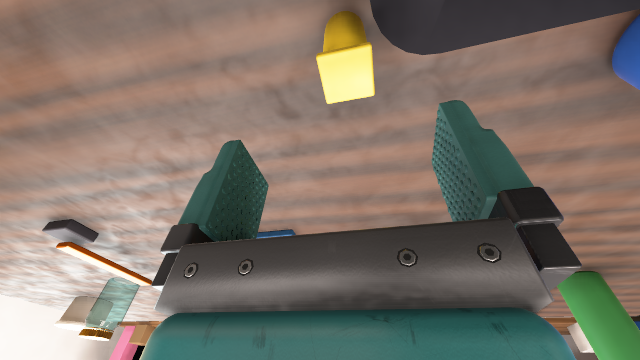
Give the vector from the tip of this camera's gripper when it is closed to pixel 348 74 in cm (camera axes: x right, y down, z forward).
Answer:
(0.5, -4.0, 0.0)

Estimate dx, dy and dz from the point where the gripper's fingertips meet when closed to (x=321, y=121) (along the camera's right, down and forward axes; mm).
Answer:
(-8, -40, 100)

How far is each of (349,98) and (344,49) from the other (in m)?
0.026

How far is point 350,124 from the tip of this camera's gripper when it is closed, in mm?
109

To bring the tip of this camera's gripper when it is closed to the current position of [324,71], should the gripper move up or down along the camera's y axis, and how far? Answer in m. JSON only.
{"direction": "up", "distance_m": 0.042}

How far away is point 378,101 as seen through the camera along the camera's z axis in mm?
212

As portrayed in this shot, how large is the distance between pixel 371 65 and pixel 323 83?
27mm

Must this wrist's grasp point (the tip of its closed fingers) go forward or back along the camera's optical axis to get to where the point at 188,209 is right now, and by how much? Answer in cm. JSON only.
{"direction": "back", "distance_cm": 3.0}

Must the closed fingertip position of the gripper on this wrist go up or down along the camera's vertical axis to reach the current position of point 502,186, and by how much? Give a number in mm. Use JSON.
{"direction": "down", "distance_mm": 17}

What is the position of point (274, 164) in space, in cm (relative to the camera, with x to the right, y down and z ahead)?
(-5.1, -1.7, 27.6)

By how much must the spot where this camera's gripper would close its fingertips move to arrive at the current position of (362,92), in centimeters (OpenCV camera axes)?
(1.4, -3.4, 0.7)

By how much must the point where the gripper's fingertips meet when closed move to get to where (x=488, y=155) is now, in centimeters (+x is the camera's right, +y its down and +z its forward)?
(4.5, 0.7, -5.0)

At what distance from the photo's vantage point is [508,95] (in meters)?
0.203

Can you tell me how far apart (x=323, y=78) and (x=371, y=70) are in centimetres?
2.5

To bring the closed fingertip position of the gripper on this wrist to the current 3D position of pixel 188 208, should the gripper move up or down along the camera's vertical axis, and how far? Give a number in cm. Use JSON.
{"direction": "down", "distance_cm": 2.7}

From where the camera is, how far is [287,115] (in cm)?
22.7

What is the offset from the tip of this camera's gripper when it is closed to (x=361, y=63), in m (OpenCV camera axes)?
(0.011, -0.044, -0.005)

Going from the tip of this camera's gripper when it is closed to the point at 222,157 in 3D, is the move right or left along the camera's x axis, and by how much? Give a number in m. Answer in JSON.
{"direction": "left", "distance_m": 0.057}

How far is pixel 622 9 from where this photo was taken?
4.56 inches

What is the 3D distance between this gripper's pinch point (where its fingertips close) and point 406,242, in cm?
7.6
